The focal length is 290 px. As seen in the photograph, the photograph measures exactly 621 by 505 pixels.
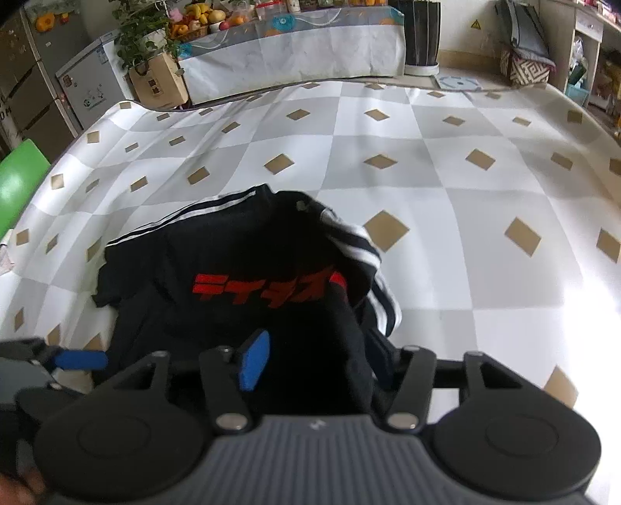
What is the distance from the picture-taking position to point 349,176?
0.41m

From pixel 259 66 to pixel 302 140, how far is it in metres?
1.14

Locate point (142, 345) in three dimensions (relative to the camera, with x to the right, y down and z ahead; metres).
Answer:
(-0.190, 0.081, 0.265)

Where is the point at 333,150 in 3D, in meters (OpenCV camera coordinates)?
(0.027, -0.205, 0.471)

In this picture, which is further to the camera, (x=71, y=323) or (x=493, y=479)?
(x=71, y=323)

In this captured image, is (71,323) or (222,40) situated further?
(222,40)

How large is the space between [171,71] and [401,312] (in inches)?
64.58

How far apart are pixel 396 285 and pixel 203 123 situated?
703 millimetres

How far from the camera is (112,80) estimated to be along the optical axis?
1072 millimetres

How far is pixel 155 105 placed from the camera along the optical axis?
127.6cm

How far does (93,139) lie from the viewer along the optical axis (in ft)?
1.99

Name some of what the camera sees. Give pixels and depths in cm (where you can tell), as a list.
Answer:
- desk (427, 175): 38.9 cm
- leafy plant (140, 35)

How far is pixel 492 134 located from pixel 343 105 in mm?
325

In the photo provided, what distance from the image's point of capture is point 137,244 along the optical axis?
0.35 meters

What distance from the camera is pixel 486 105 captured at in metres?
0.55

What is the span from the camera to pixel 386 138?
0.48 metres

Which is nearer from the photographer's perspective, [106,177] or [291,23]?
[106,177]

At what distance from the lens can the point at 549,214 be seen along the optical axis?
0.971 ft
